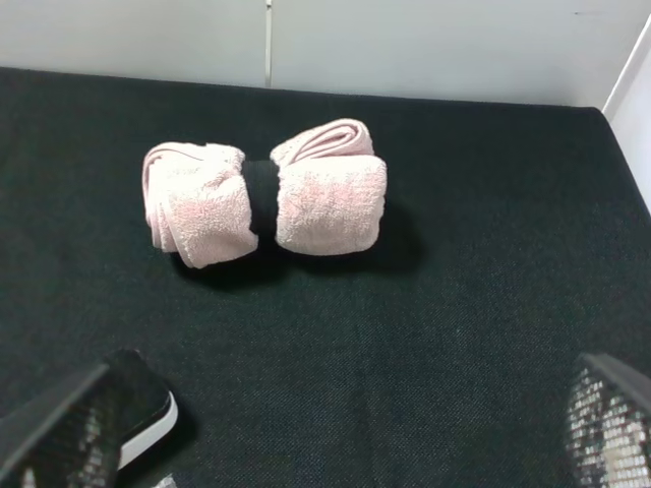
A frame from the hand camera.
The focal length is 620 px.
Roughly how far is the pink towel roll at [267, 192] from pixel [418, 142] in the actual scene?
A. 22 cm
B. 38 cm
A
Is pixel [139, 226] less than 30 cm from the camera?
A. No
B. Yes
A
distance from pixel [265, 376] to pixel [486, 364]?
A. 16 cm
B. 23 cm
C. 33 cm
A
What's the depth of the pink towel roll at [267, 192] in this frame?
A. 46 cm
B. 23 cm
A
